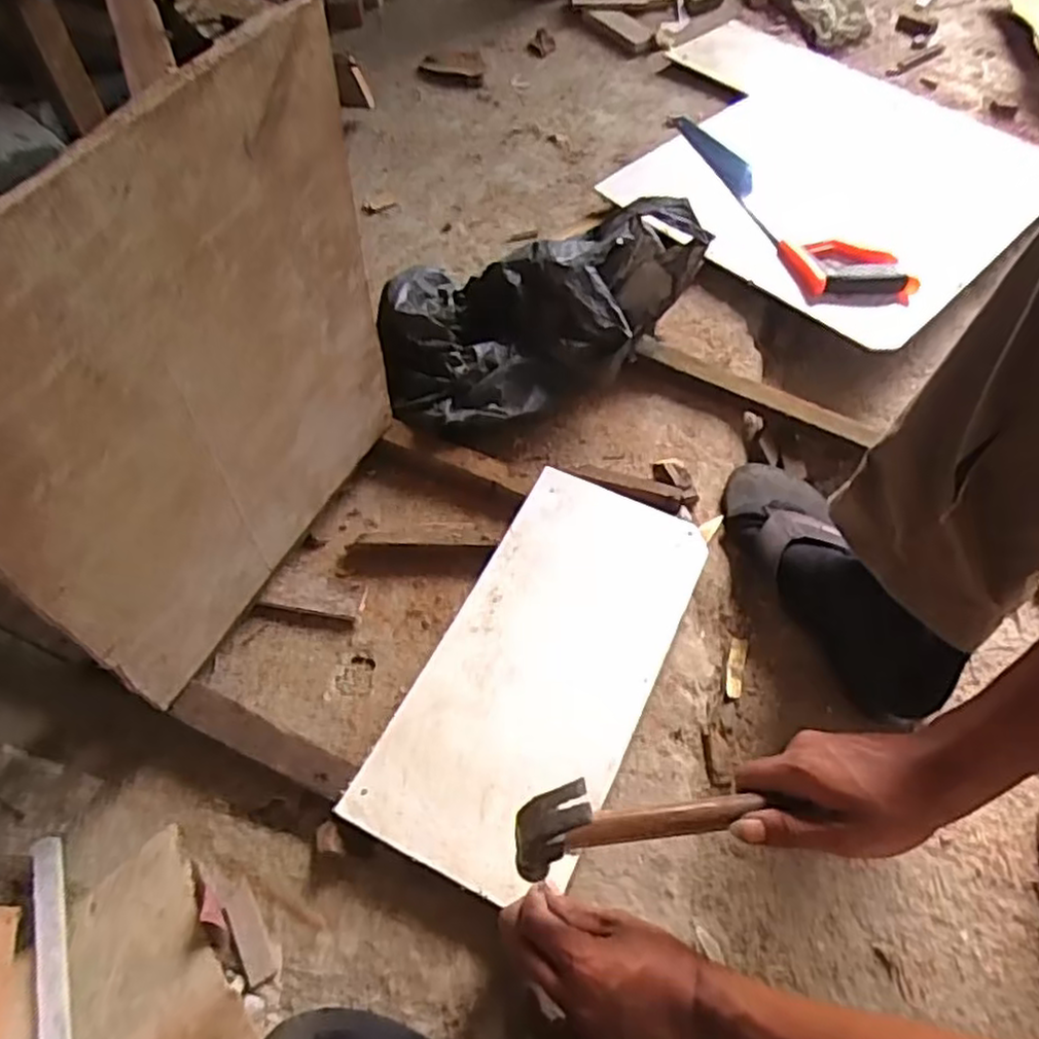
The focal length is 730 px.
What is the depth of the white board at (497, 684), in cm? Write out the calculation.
Edges: (651, 509), (429, 869)
Real span ~ 35.0 cm
Span in pixels = sqrt((651 - 429)**2 + (869 - 509)**2) = 423 px
Distance = focal length * real span / span in pixels = 730 * 35.0 / 423 = 60.4 cm
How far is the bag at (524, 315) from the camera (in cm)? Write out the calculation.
Edges: (379, 340), (713, 238)
Real span ~ 37.2 cm
Span in pixels = sqrt((713 - 379)**2 + (340 - 238)**2) = 349 px
Distance = focal length * real span / span in pixels = 730 * 37.2 / 349 = 77.8 cm
